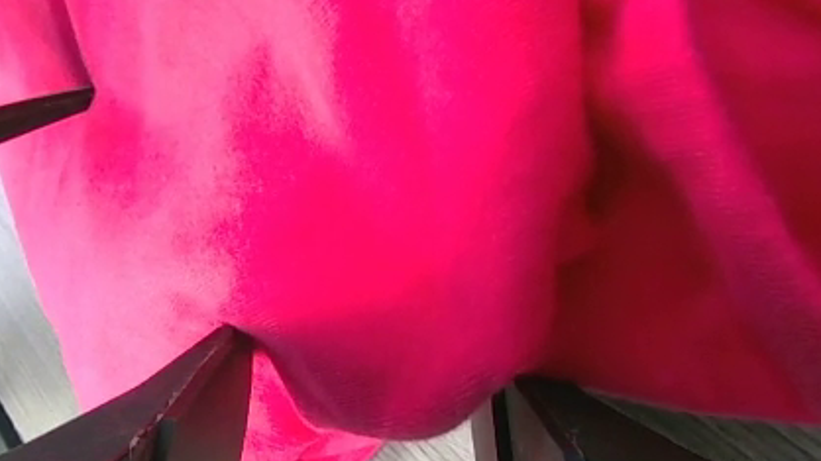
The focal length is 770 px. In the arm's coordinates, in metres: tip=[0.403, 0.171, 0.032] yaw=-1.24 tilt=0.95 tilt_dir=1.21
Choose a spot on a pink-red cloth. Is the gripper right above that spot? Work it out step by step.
Pink-red cloth: pixel (598, 87)
Going straight down, the gripper lands at: (361, 346)
Error right in the picture ≈ 0.048 m
Error up in the picture ≈ 0.054 m
Picture right, in the arm's axes = (cos(yaw), sin(yaw)) = (cos(-1.24), sin(-1.24)) = (0.325, -0.946)
Picture up, in the arm's axes = (-sin(yaw), cos(yaw)) = (0.946, 0.325)
Move = error right × picture right + error up × picture up = 0.048 × (0.325, -0.946) + 0.054 × (0.946, 0.325) = (0.067, -0.028) m
Target = tip + move = (0.403, 0.171) + (0.067, -0.028) = (0.470, 0.143) m
Distance to move = √(0.067² + (-0.028)²) = 0.073 m
Lined up (within 0.02 m)? 0.073 ≥ 0.02, so no
